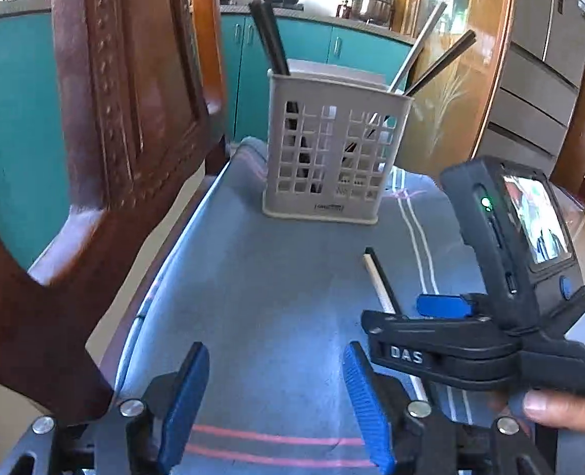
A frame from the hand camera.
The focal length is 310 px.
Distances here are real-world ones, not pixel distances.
Going straight from the spot at pixel (85, 399) to the spot at pixel (10, 213) covers 32.6 inches.
distance from the spot at pixel (159, 219) to the spot at pixel (103, 270) is roughly 3.0 inches
From the lens, the spot at pixel (159, 219) is about 8.3 inches away.
The camera depth at the spot at pixel (353, 25) is 50.3 inches.
In camera coordinates, the spot at pixel (345, 408) has a depth of 6.8 inches.
Weighing the spot at pixel (10, 213) against the spot at pixel (223, 412) for camera distance, the nearer is the spot at pixel (223, 412).
